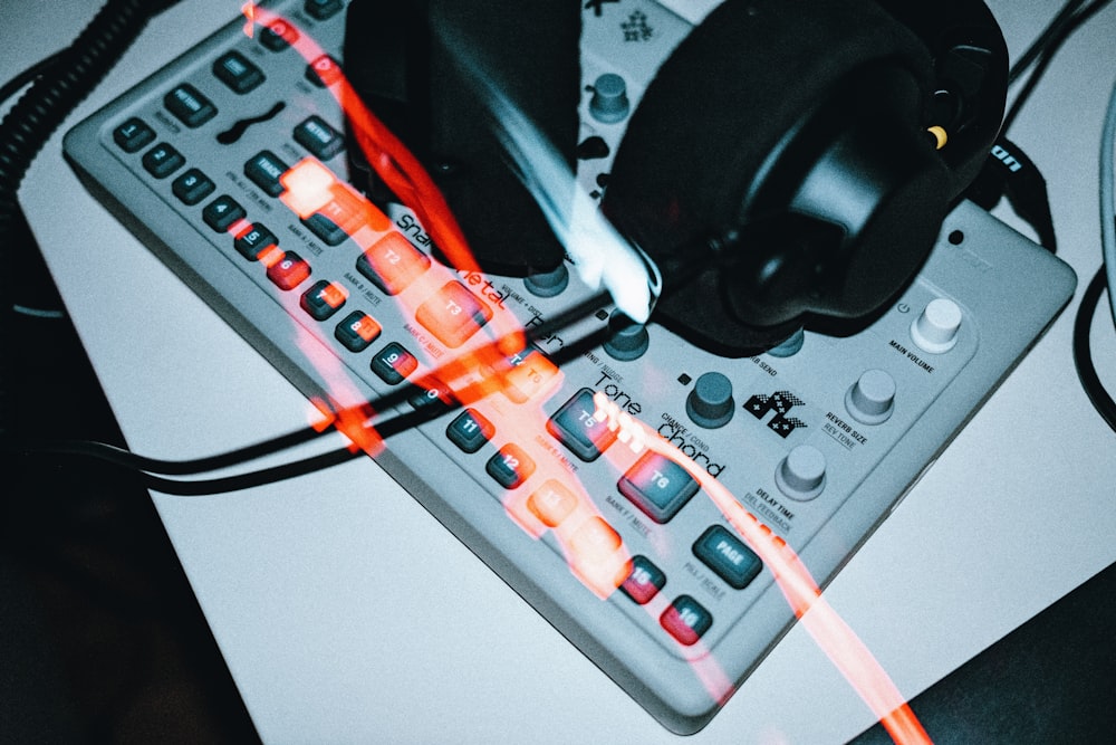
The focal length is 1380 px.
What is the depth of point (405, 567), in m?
0.424
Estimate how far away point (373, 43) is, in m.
0.404
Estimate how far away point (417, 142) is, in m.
0.407
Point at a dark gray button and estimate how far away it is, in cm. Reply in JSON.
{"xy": [580, 427], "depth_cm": 40.9}
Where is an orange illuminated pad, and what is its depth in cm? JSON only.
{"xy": [453, 314], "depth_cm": 42.8}
